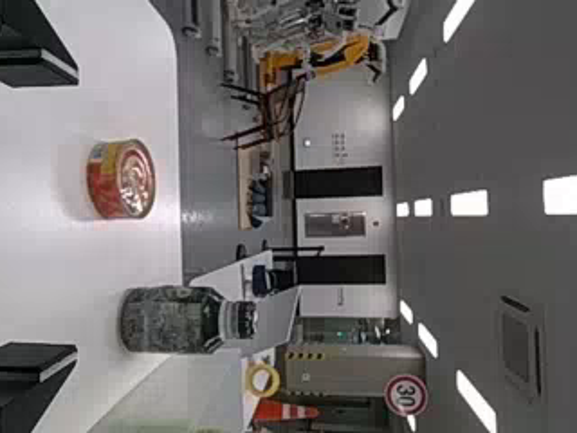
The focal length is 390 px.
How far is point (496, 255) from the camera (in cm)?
396.0
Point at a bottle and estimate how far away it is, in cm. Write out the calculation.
Pixel: (175, 320)
Opposite edges: (121, 320), (255, 320)
Apparent span = 255 − 121 = 134 px
Physical span ≈ 13.3 cm
Distance from the camera = focal length × physical span / apparent span = 390 × 13.3 / 134 = 38.7 cm
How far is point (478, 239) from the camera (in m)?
4.412
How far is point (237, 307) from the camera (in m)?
0.385
